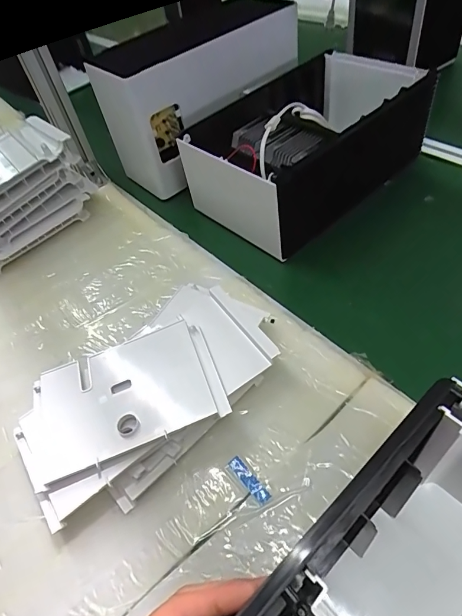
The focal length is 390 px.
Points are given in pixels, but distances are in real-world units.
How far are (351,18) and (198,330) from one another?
34.39 inches

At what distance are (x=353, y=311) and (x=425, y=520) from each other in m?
0.287

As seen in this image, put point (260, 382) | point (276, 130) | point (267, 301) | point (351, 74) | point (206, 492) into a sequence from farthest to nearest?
point (351, 74) → point (276, 130) → point (267, 301) → point (260, 382) → point (206, 492)

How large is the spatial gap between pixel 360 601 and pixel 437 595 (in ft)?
0.202

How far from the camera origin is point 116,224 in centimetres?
67.9

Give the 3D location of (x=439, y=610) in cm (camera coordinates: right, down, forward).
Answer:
(16.4, 23.8, 31.1)

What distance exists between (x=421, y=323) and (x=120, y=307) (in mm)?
425

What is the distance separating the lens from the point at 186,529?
14.04 inches

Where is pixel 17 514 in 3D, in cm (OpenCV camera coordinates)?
(-21.2, 20.5, 39.1)

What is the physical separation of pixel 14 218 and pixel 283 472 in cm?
54.9

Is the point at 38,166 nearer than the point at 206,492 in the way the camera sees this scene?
No

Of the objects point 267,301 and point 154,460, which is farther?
point 267,301

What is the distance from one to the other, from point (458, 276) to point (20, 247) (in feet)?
2.246

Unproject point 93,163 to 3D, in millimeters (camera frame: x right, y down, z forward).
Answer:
(-252, -265, 724)

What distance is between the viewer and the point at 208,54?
0.580 m

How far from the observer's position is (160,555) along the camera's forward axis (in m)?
0.347

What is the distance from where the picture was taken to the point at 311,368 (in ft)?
1.421

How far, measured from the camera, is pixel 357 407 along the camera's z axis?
0.401m

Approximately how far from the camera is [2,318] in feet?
1.890

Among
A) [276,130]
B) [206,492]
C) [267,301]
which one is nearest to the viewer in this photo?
[206,492]

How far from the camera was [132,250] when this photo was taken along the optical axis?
613 millimetres

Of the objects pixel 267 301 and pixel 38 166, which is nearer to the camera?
pixel 267 301

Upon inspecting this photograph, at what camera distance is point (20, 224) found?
2.076 feet
